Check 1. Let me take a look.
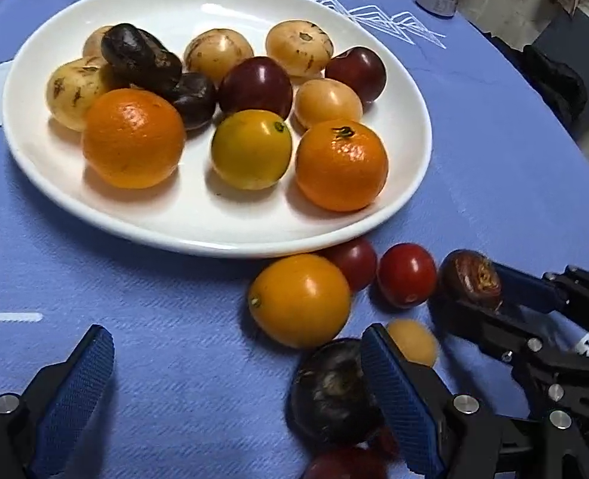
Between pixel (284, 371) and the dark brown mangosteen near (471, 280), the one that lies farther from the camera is the dark brown mangosteen near (471, 280).
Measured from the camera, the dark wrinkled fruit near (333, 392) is 12.4cm away.
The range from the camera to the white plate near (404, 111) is 22.4cm.
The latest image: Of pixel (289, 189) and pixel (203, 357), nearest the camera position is pixel (203, 357).
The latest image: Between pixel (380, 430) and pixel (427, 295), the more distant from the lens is pixel (427, 295).
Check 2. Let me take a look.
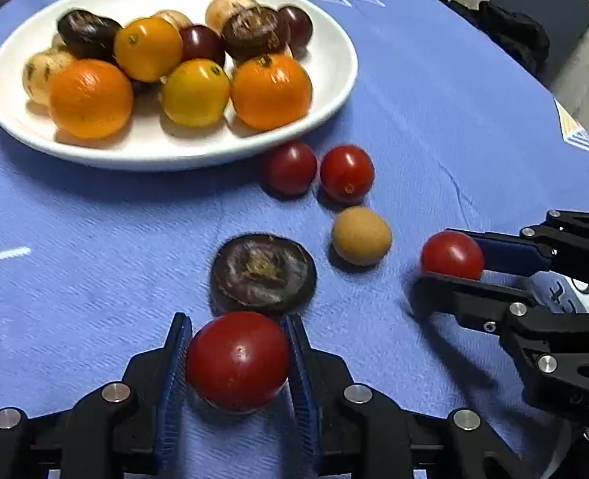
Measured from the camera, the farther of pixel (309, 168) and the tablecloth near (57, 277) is pixel (309, 168).
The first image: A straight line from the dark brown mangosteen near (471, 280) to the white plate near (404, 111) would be 11.7cm long.
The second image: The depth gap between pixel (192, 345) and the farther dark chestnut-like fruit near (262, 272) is 3.9cm.
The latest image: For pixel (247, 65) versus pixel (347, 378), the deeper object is pixel (247, 65).
